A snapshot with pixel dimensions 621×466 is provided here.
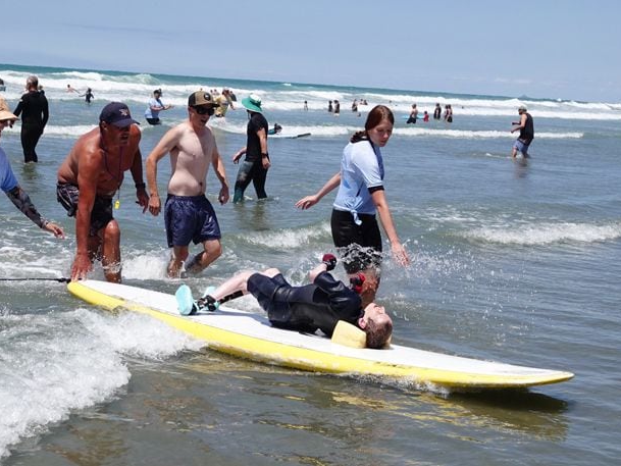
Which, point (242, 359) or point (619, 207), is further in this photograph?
point (619, 207)

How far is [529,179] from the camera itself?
68.8ft

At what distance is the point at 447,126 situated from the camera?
4716cm

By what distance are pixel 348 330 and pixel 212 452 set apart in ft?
6.51

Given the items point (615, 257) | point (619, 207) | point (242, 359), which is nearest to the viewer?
point (242, 359)

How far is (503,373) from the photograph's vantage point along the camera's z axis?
5.75 metres

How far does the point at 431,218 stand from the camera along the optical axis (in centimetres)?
1380

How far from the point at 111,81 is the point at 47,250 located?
58.0 metres

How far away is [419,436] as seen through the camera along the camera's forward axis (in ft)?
16.5

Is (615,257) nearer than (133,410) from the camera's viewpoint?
No

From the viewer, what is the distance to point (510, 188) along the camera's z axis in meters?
19.1

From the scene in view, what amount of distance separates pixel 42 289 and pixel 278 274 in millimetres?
2408

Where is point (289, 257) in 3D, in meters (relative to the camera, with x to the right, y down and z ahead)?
(-0.26, 0.29, 10.63)

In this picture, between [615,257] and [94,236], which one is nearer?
[94,236]

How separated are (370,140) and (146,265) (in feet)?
11.4

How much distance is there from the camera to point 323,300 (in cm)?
647

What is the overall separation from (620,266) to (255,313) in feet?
18.8

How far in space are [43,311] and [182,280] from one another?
1.72 meters

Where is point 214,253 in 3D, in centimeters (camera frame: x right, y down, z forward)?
(-86, 18, 799)

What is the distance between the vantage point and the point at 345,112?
59.2 m

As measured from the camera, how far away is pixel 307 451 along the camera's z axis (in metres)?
4.71

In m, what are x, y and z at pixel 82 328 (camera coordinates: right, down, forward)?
(-1.64, 0.69, 6.38)

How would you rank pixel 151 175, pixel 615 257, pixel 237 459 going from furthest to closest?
pixel 615 257 → pixel 151 175 → pixel 237 459
